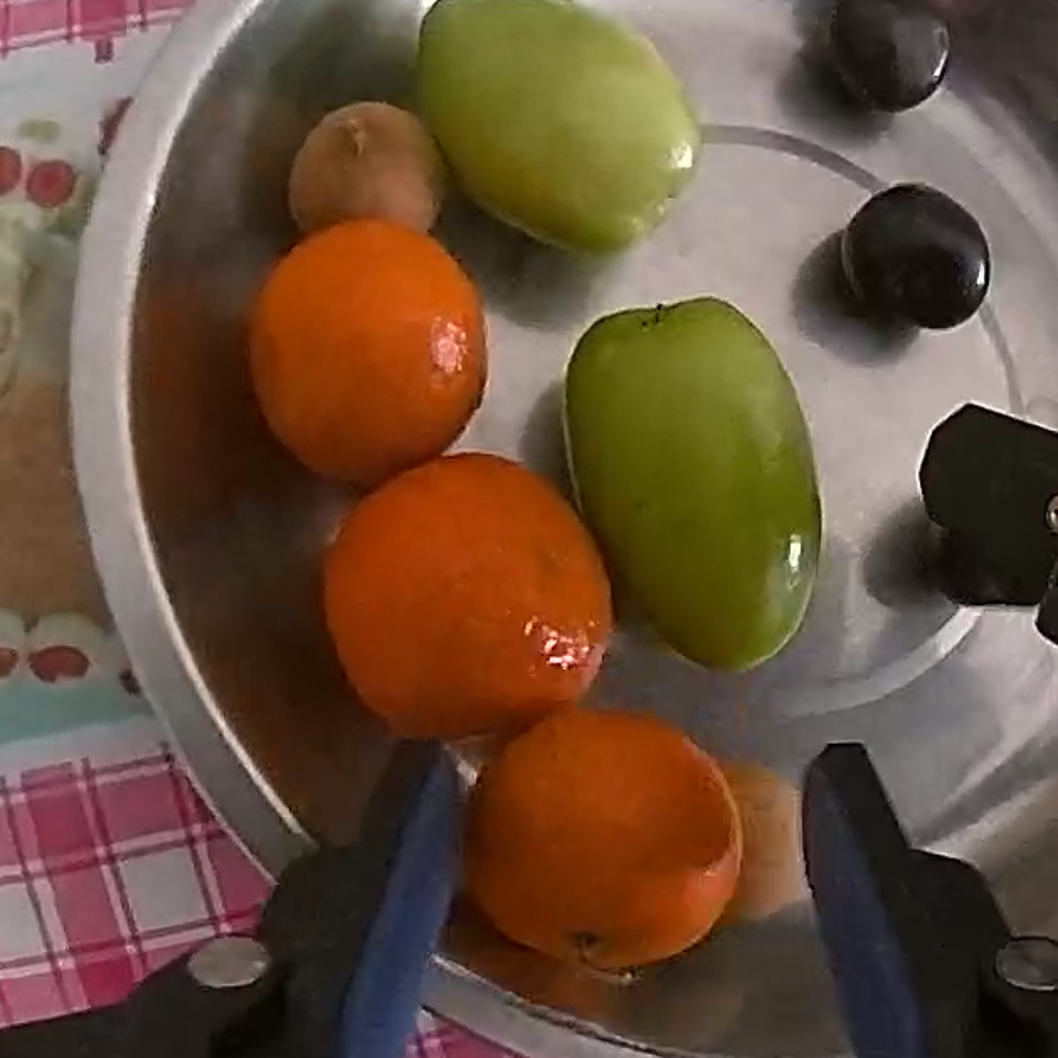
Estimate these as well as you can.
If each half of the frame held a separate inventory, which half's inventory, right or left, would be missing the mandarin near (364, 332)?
right

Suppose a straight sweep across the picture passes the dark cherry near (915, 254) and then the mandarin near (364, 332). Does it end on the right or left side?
left

